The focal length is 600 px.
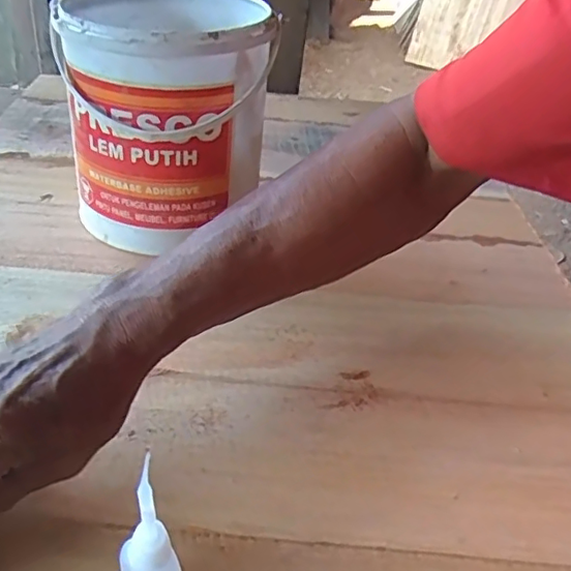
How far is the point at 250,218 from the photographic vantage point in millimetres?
357

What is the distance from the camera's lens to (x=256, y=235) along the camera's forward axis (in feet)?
1.157

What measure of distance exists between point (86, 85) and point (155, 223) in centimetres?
12.5

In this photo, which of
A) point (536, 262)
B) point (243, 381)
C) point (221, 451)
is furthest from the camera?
point (536, 262)

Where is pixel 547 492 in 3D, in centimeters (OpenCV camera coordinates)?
(15.2, 12.1, 37.0)

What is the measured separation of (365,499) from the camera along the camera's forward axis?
13.93 inches

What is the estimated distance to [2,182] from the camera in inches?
23.67

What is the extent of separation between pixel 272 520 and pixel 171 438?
8.2cm

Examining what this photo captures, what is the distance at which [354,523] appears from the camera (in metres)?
0.341

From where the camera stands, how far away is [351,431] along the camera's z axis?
0.393 meters

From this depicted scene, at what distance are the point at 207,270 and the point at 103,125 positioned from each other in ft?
0.638

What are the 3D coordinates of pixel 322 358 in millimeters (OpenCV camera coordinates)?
(26, 53, 445)

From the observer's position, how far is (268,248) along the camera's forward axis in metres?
0.354

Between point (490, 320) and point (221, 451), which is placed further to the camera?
point (490, 320)

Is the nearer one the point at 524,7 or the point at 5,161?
the point at 524,7

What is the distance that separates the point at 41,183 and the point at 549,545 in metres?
0.535

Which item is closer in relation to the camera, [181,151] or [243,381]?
[243,381]

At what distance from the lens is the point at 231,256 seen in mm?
346

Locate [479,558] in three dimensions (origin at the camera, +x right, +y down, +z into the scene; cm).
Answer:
(10.2, 14.4, 33.2)

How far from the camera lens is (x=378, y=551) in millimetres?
330

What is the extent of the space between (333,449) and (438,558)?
8.2cm

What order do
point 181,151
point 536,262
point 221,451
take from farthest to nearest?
point 536,262, point 181,151, point 221,451

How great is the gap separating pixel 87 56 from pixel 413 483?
1.205 feet
